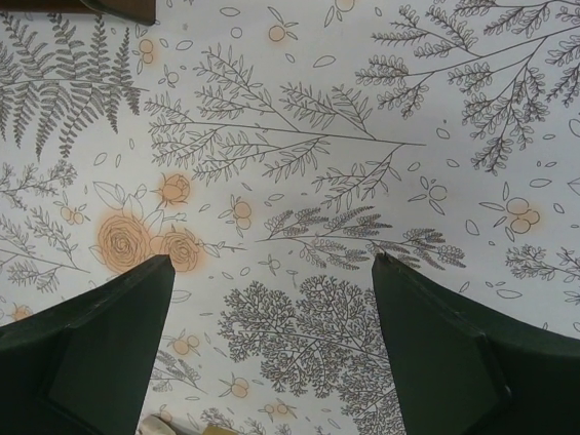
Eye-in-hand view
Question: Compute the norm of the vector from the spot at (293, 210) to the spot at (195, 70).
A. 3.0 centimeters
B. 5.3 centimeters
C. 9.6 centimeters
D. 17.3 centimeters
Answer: C.

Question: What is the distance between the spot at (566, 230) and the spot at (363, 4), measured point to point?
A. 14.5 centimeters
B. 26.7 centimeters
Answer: A.

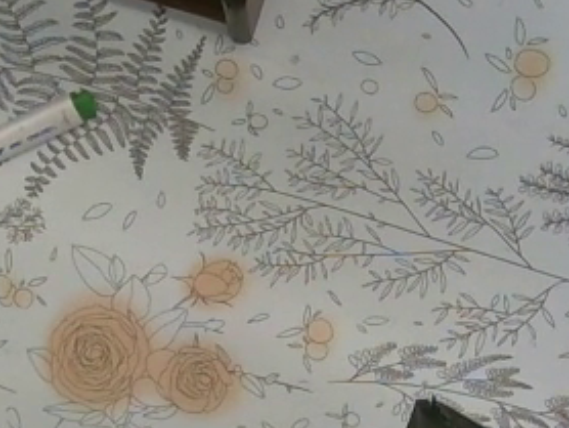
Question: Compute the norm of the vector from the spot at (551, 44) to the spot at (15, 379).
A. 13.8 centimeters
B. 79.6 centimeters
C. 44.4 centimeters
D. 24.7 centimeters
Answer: D.

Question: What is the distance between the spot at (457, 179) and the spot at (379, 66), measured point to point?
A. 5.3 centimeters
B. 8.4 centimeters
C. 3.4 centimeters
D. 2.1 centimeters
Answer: A.

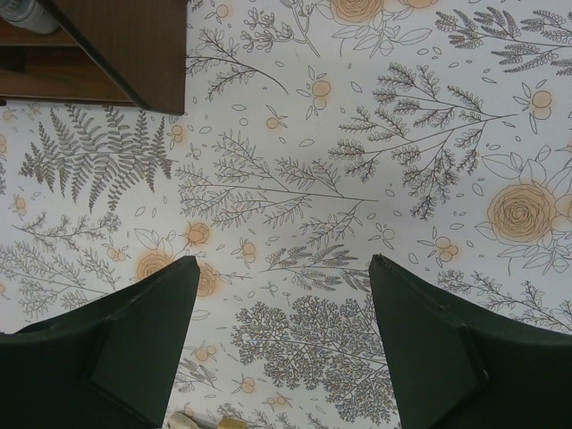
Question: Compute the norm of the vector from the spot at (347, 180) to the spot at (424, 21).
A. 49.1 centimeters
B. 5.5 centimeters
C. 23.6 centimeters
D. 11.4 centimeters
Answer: D.

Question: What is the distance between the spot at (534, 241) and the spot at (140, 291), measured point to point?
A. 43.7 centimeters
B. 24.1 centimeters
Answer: B.

